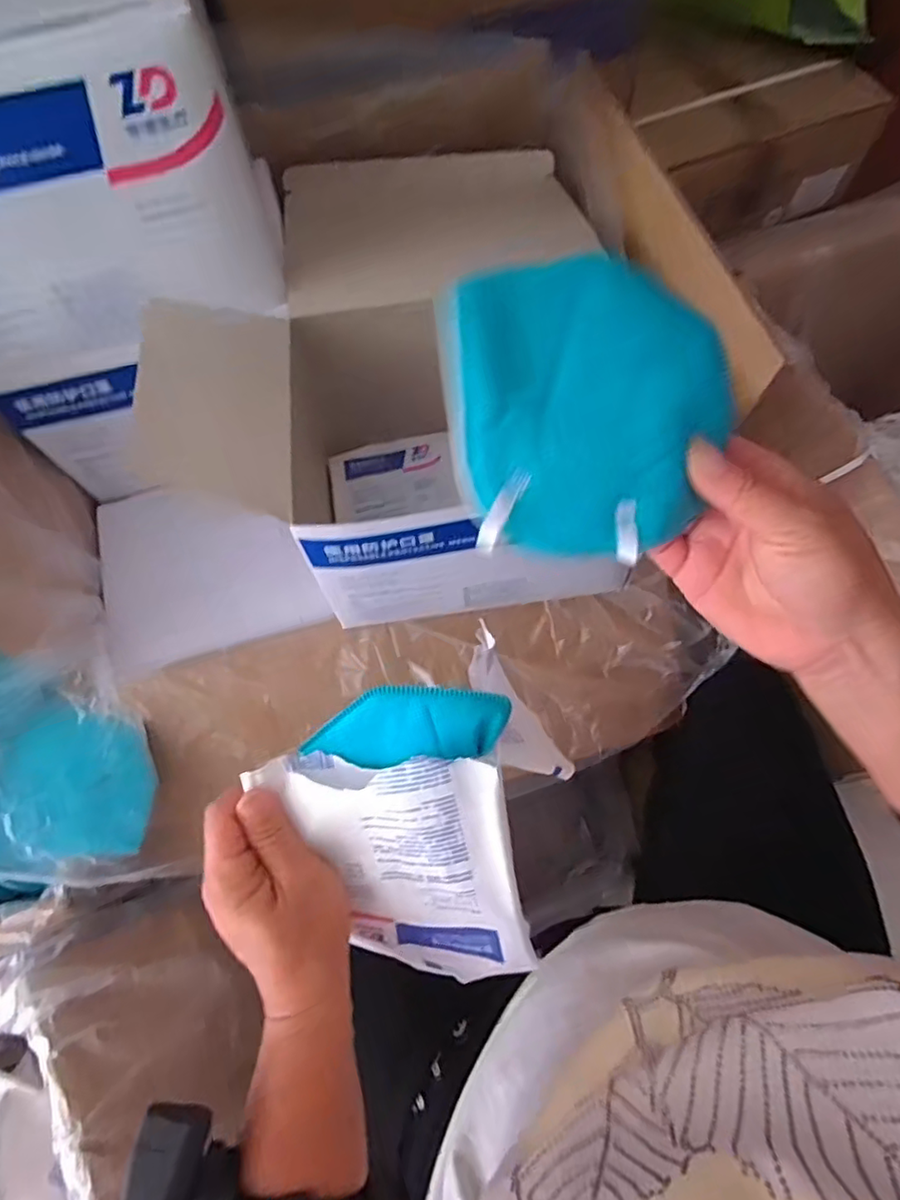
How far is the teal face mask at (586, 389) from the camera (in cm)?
22.3
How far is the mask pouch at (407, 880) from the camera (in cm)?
30.7
